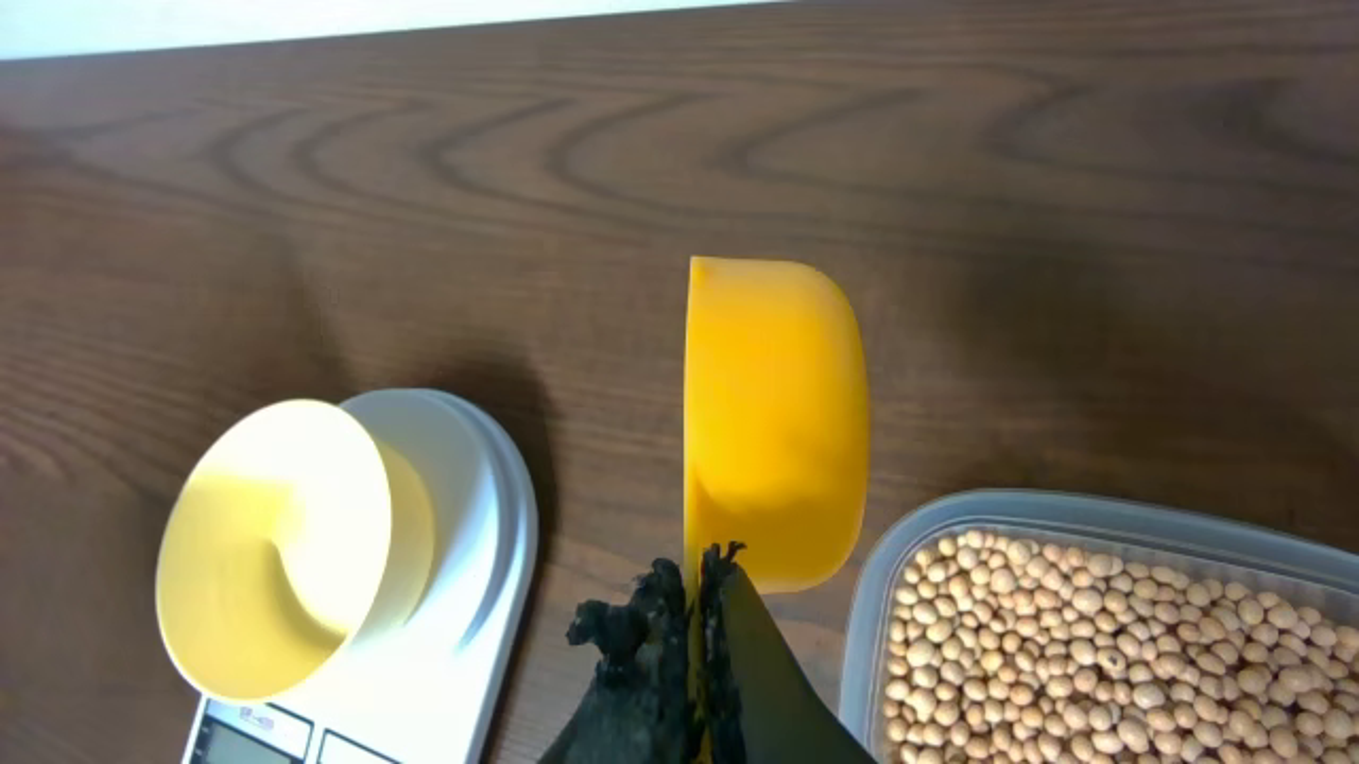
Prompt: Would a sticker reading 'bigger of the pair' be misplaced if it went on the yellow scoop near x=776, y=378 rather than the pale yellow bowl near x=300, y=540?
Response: Yes

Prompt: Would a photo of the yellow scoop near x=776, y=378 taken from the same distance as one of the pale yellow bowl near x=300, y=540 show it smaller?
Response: Yes

